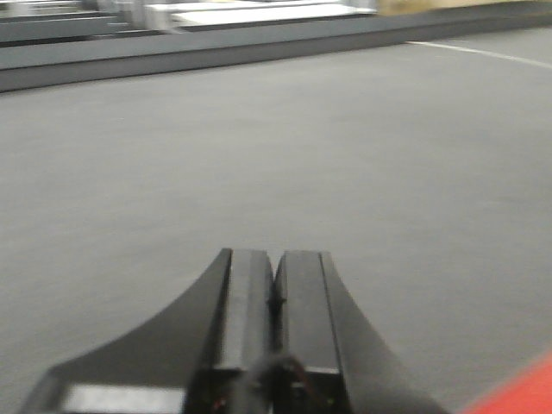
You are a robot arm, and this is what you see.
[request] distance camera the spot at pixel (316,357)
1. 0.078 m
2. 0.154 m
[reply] 1.
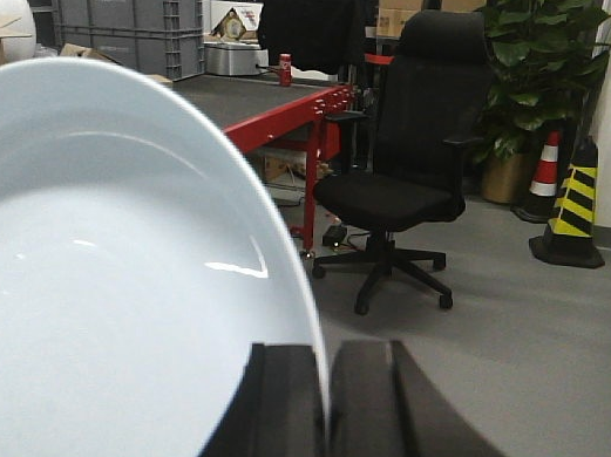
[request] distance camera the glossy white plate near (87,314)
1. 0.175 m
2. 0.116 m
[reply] 1.
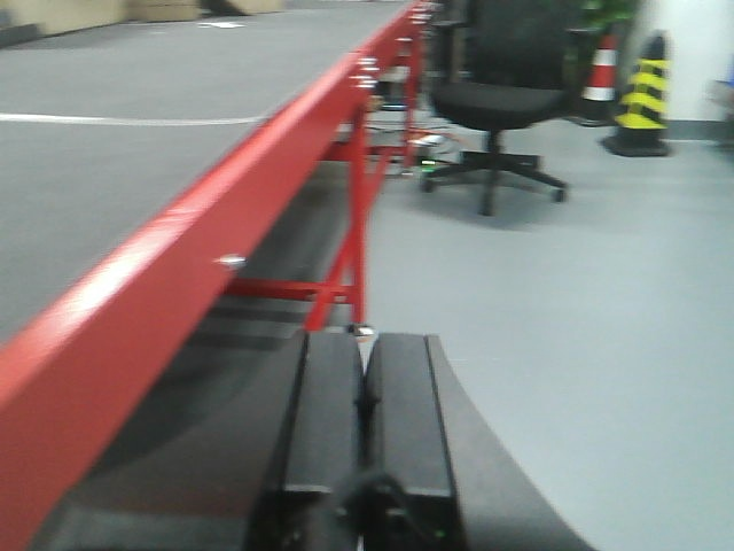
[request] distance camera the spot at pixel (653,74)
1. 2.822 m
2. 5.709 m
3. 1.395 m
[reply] 1.
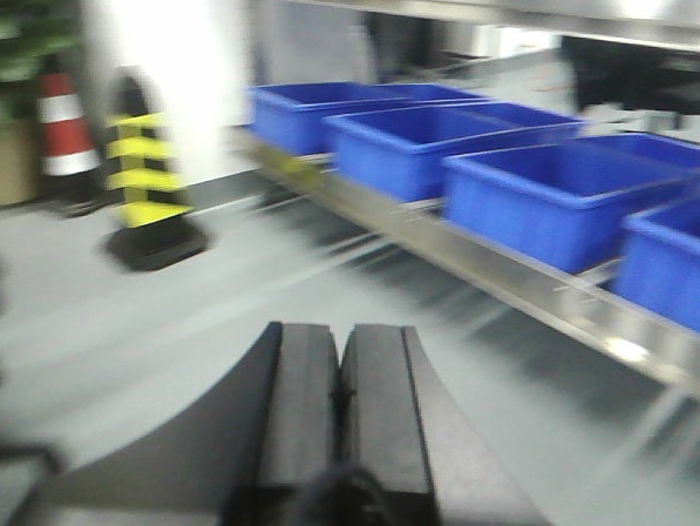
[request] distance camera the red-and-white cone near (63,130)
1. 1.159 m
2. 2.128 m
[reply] 2.
